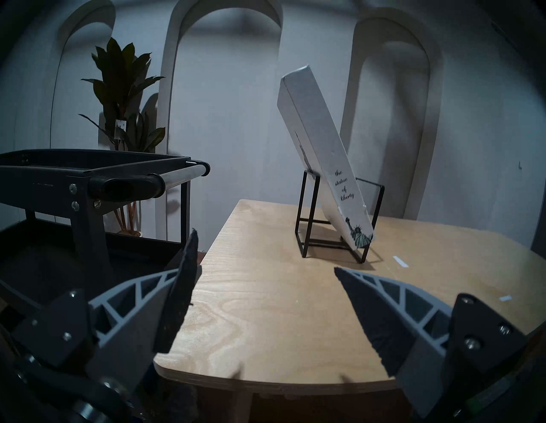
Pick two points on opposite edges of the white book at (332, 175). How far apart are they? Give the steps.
True size ≈ 26.9 cm
Edges: (288, 73), (363, 246)
Size in the image = sqrt((363 - 288)^2 + (246 - 73)^2) = 189 px
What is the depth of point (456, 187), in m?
1.521
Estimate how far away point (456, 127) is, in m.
1.398
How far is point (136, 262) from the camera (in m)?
0.570
